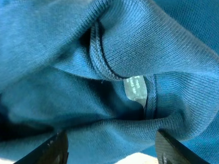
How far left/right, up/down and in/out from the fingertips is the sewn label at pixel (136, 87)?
1.6cm right / 1.9cm up / 3.2cm forward
